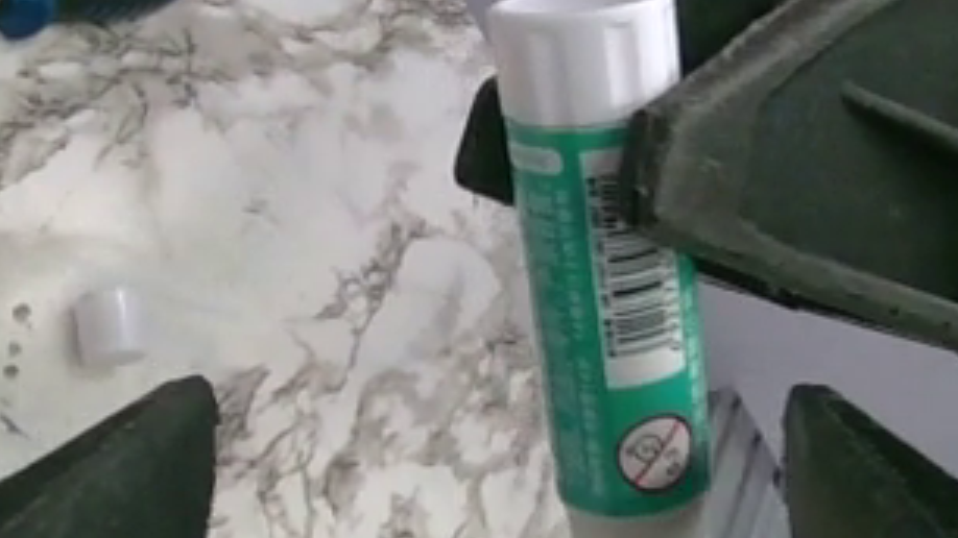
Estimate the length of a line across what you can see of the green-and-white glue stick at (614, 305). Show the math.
Real span ≈ 1.8 cm
Edge pixels: (537, 315), (695, 295)
Span in pixels = √((695 − 537)² + (315 − 295)²) = 159 px
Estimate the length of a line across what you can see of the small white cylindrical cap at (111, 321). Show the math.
Real span ≈ 2.6 cm
Edge pixels: (111, 286), (111, 367)
Span in pixels = 367 − 286 = 81 px
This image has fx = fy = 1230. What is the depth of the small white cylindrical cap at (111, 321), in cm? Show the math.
Depth = focal length × real span ÷ span in pixels = 1230 × 2.6 ÷ 81 = 39.5 cm
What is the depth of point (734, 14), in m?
0.164
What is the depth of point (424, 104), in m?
0.617
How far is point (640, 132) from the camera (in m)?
0.124
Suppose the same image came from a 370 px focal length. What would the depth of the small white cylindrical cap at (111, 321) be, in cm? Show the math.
Depth = focal length × real span ÷ span in pixels = 370 × 2.6 ÷ 81 = 11.9 cm
